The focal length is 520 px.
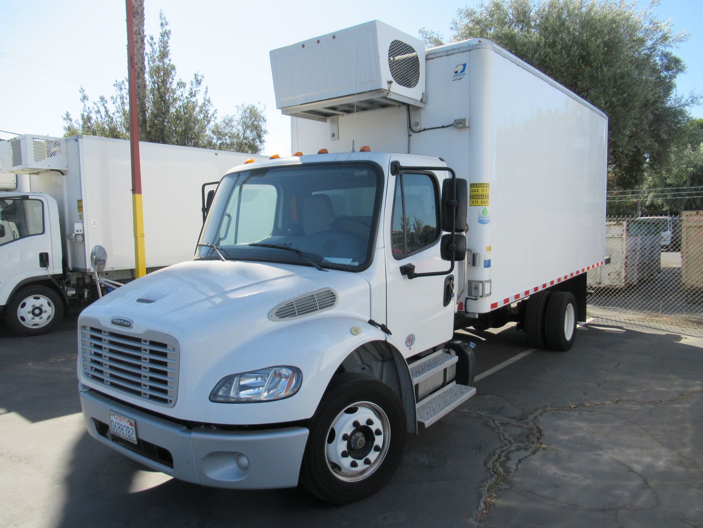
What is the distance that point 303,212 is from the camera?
405cm

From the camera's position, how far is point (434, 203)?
171 inches

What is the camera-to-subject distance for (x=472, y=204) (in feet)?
16.2

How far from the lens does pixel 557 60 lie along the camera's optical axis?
1584cm

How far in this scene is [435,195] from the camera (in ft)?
14.3

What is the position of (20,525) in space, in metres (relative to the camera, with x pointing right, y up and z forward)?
(-2.14, -1.69, 3.38)

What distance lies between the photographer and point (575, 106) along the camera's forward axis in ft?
24.6

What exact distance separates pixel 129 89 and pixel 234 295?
8.65 meters

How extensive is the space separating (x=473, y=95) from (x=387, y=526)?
3.70 meters

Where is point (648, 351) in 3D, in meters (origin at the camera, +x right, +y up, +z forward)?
(4.52, -1.32, 7.92)

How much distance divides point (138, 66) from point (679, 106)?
685 inches

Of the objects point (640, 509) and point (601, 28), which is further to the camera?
point (601, 28)

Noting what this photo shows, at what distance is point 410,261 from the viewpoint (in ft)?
13.4

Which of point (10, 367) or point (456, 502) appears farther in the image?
point (10, 367)

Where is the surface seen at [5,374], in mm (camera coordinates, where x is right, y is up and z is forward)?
(-4546, -1445, 6840)

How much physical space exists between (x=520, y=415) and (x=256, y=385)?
3367 mm

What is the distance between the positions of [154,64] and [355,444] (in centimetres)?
1797

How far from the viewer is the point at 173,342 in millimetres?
2955

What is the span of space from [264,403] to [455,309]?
2491 mm

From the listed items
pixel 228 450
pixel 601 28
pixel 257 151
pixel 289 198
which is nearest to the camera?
pixel 228 450

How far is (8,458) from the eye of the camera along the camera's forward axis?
14.3ft

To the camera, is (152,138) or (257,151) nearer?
(152,138)

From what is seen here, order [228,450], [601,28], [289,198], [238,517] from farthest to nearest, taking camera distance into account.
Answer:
[601,28]
[289,198]
[238,517]
[228,450]
